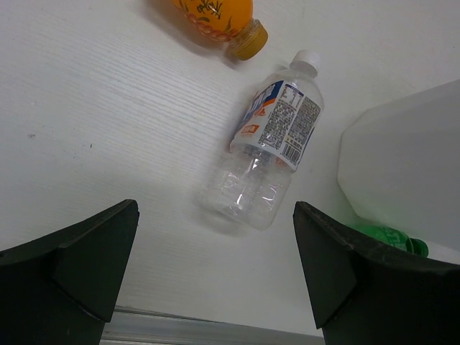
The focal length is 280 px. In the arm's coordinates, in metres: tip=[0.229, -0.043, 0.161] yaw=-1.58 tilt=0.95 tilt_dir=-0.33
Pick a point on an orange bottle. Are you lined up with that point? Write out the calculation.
Orange bottle: pixel (224, 21)
Spot straight below the gripper: (161, 191)
Offset right in the picture ≈ 0.046 m
Offset up in the picture ≈ 0.155 m
Picture right, in the arm's axes = (cos(yaw), sin(yaw)) = (cos(-1.58), sin(-1.58)) = (-0.009, -1.000)
Picture up, in the arm's axes = (-sin(yaw), cos(yaw)) = (1.000, -0.009)
Move = offset right * picture right + offset up * picture up = 0.046 * (-0.009, -1.000) + 0.155 * (1.000, -0.009) = (0.155, -0.047) m
New position = tip + move = (0.229, -0.043) + (0.155, -0.047) = (0.384, -0.090) m
Distance to move = sqrt(0.155^2 + (-0.047)^2) = 0.162 m
Lined up (within 0.02 m)? 0.162 >= 0.02, so no
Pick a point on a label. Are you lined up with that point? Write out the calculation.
Label: pixel (278, 122)
Spot straight below the gripper: (161, 191)
Offset right in the picture ≈ 0.096 m
Offset up in the picture ≈ 0.066 m
Picture right, in the arm's axes = (cos(yaw), sin(yaw)) = (cos(-1.58), sin(-1.58)) = (-0.009, -1.000)
Picture up, in the arm's axes = (-sin(yaw), cos(yaw)) = (1.000, -0.009)
Move = offset right * picture right + offset up * picture up = 0.096 * (-0.009, -1.000) + 0.066 * (1.000, -0.009) = (0.065, -0.097) m
New position = tip + move = (0.229, -0.043) + (0.065, -0.097) = (0.294, -0.140) m
Distance to move = sqrt(0.065^2 + (-0.097)^2) = 0.117 m
Lined up (within 0.02 m)? 0.117 >= 0.02, so no
